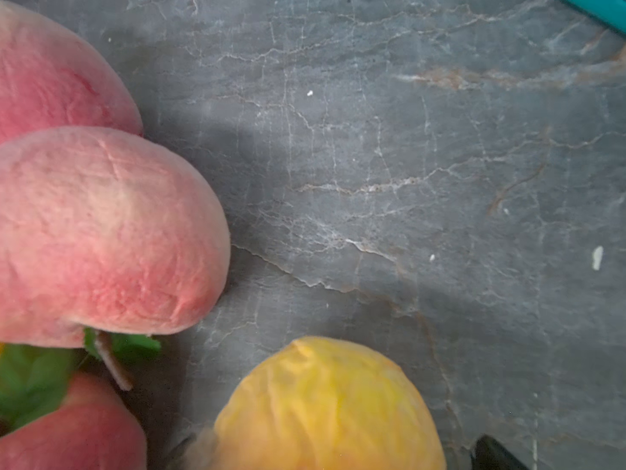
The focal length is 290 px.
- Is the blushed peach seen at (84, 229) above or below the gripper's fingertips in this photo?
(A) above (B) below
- (A)
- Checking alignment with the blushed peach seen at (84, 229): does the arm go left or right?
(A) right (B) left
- (B)
